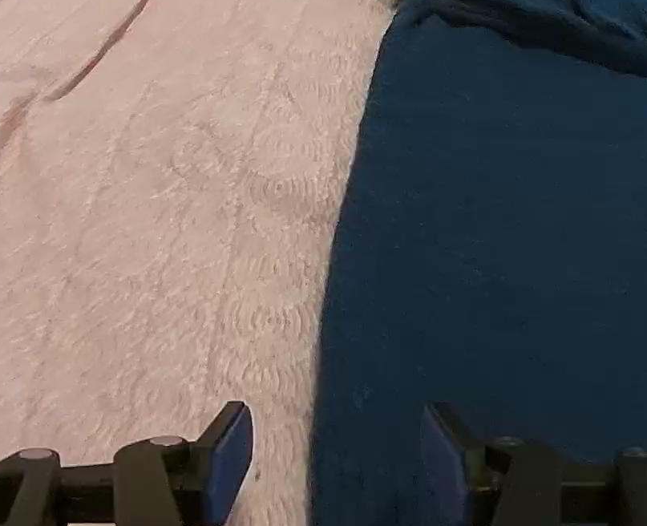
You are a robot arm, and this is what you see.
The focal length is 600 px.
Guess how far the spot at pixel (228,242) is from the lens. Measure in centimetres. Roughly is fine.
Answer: Roughly 26cm
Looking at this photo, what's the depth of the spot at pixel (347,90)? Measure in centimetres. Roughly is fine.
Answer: Roughly 33cm
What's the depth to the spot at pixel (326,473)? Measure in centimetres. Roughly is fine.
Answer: Roughly 18cm
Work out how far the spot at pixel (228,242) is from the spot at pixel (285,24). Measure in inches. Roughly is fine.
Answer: Roughly 8in
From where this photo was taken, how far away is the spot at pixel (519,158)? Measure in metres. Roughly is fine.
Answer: Roughly 0.28m
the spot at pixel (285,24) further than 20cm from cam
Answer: Yes
